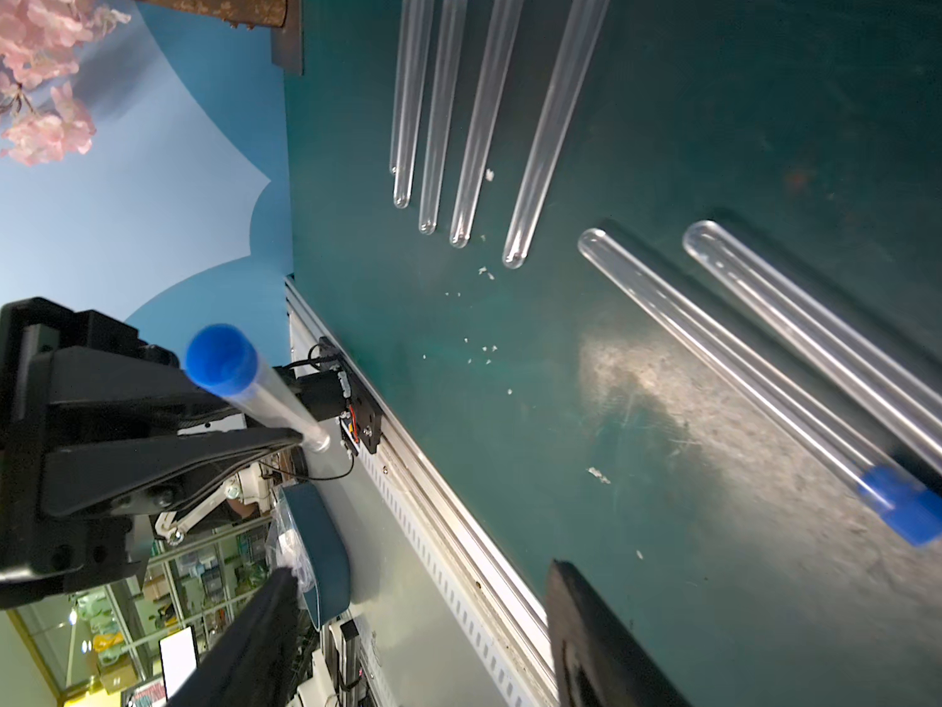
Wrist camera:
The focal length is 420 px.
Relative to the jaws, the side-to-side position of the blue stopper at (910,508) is 15.8 centimetres right.
